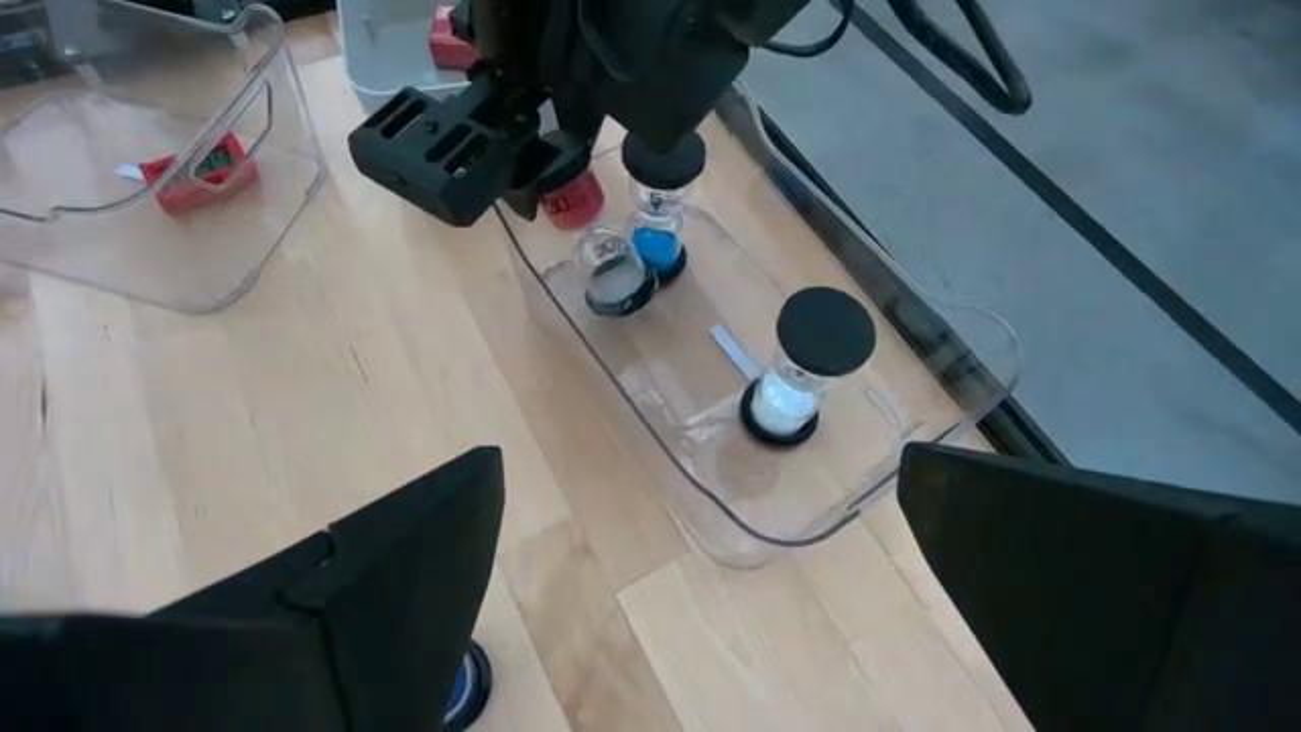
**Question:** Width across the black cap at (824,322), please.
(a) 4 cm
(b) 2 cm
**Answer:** a

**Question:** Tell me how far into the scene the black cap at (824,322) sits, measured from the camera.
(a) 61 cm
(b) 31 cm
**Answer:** b

